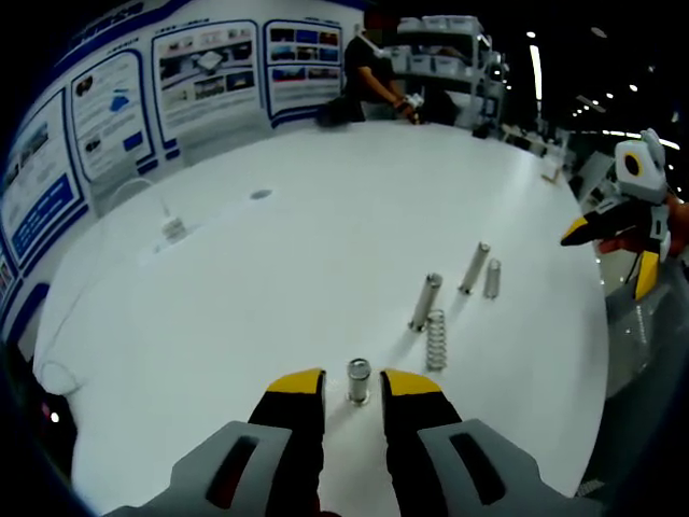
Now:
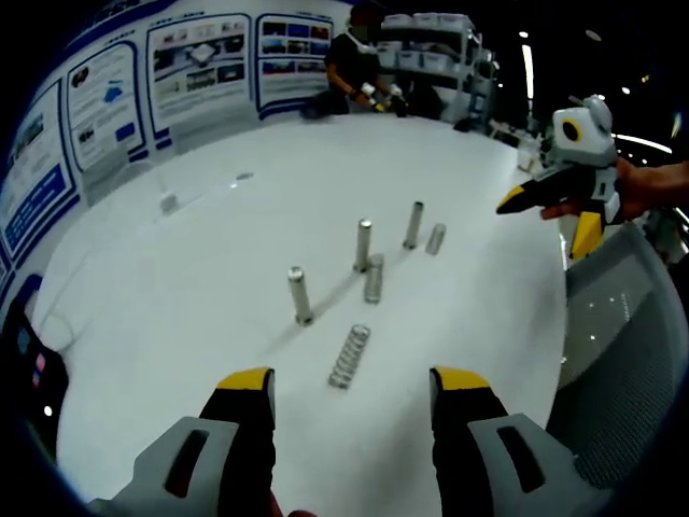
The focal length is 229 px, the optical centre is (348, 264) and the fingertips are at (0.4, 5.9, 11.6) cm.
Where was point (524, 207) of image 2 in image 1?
[586, 240]
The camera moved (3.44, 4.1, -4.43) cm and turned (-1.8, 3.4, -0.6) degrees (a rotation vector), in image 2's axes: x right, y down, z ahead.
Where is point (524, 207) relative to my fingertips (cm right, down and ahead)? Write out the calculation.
Same point in image 1: (586, 240)
Lens distortion: too large to triangulate
Depth by eye ≈ 21.3 cm
Right of the camera ≈ 21.6 cm
Down from the camera ≈ -7.0 cm
From the fingertips = (right, down, depth) - fingertips = (21.6, -7.0, 21.3) - (0.4, 5.9, 11.6) = (21.2, -12.9, 9.7) cm
Would closing now pinch that exact spot? no
